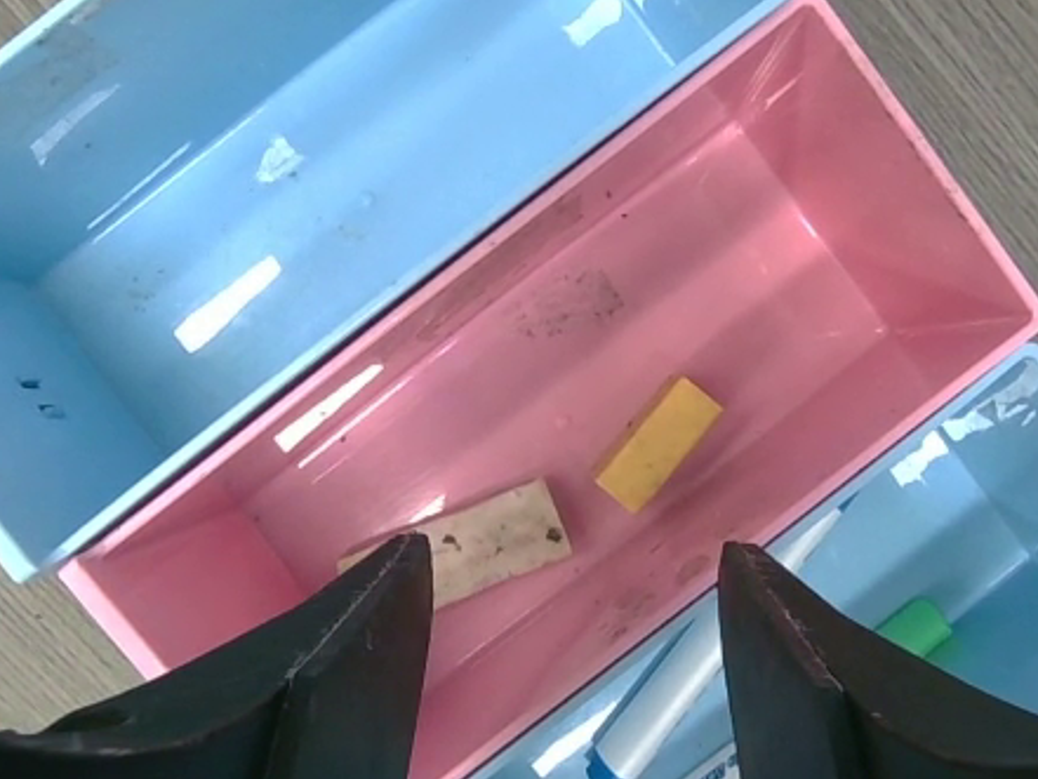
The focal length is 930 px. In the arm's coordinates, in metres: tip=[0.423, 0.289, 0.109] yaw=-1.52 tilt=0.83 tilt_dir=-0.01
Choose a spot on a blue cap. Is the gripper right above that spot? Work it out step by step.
Blue cap: pixel (599, 773)
Going straight down, the gripper lands at: (555, 509)
Error right in the image ≈ 0.011 m
Error up in the image ≈ -0.067 m
Image right, in the arm's axes = (cos(yaw), sin(yaw)) = (cos(-1.52), sin(-1.52)) = (0.051, -0.999)
Image up, in the arm's axes = (-sin(yaw), cos(yaw)) = (0.999, 0.051)
Move = error right · image right + error up · image up = 0.011 · (0.051, -0.999) + (-0.067) · (0.999, 0.051) = (-0.066, -0.014) m
New position = tip + move = (0.423, 0.289) + (-0.066, -0.014) = (0.357, 0.275) m
Distance to move = √((-0.066)² + (-0.014)²) = 0.067 m
Lined up (within 0.02 m)? 0.067 ≥ 0.02, so no
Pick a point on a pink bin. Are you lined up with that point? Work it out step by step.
Pink bin: pixel (770, 243)
Going straight down, the gripper lands at: (555, 509)
Error right in the image ≈ 0.053 m
Error up in the image ≈ 0.065 m
Image right, in the arm's axes = (cos(yaw), sin(yaw)) = (cos(-1.52), sin(-1.52)) = (0.051, -0.999)
Image up, in the arm's axes = (-sin(yaw), cos(yaw)) = (0.999, 0.051)
Move = error right · image right + error up · image up = 0.053 · (0.051, -0.999) + 0.065 · (0.999, 0.051) = (0.068, -0.050) m
New position = tip + move = (0.423, 0.289) + (0.068, -0.050) = (0.491, 0.239) m
Distance to move = √(0.068² + (-0.050)²) = 0.084 m
Lined up (within 0.02 m)? 0.084 ≥ 0.02, so no
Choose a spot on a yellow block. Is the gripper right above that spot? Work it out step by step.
Yellow block: pixel (683, 413)
Going straight down, the gripper lands at: (555, 509)
Error right in the image ≈ 0.028 m
Error up in the image ≈ 0.024 m
Image right, in the arm's axes = (cos(yaw), sin(yaw)) = (cos(-1.52), sin(-1.52)) = (0.051, -0.999)
Image up, in the arm's axes = (-sin(yaw), cos(yaw)) = (0.999, 0.051)
Move = error right · image right + error up · image up = 0.028 · (0.051, -0.999) + 0.024 · (0.999, 0.051) = (0.025, -0.027) m
New position = tip + move = (0.423, 0.289) + (0.025, -0.027) = (0.448, 0.262) m
Distance to move = √(0.025² + (-0.027)²) = 0.037 m
Lined up (within 0.02 m)? 0.037 ≥ 0.02, so no
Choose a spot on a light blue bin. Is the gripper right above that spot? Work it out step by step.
Light blue bin: pixel (311, 85)
Going straight down, the gripper lands at: (555, 509)
Error right in the image ≈ -0.060 m
Error up in the image ≈ 0.101 m
Image right, in the arm's axes = (cos(yaw), sin(yaw)) = (cos(-1.52), sin(-1.52)) = (0.051, -0.999)
Image up, in the arm's axes = (-sin(yaw), cos(yaw)) = (0.999, 0.051)
Move = error right · image right + error up · image up = -0.060 · (0.051, -0.999) + 0.101 · (0.999, 0.051) = (0.098, 0.065) m
New position = tip + move = (0.423, 0.289) + (0.098, 0.065) = (0.521, 0.354) m
Distance to move = √(0.098² + 0.065²) = 0.118 m
Lined up (within 0.02 m)? 0.118 ≥ 0.02, so no
